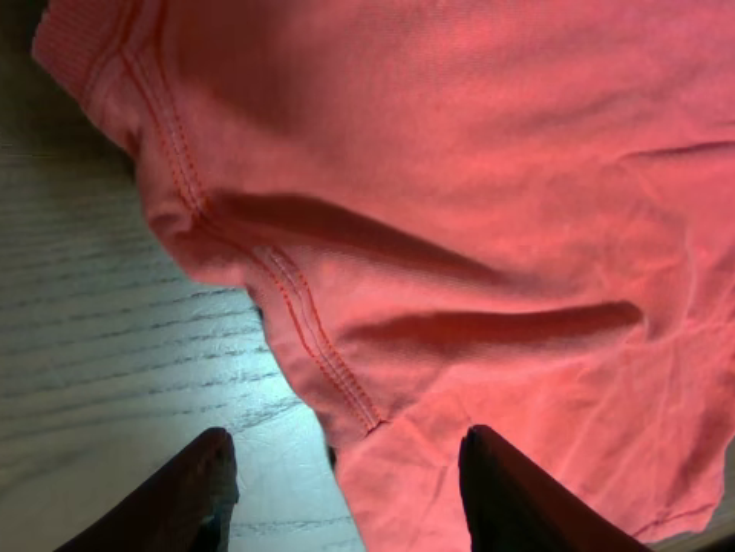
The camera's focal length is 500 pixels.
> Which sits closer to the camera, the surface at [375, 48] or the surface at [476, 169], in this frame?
The surface at [375, 48]
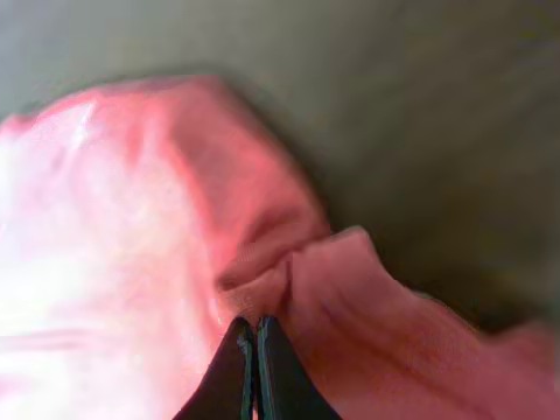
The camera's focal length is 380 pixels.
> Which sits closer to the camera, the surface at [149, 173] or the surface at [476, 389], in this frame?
The surface at [476, 389]
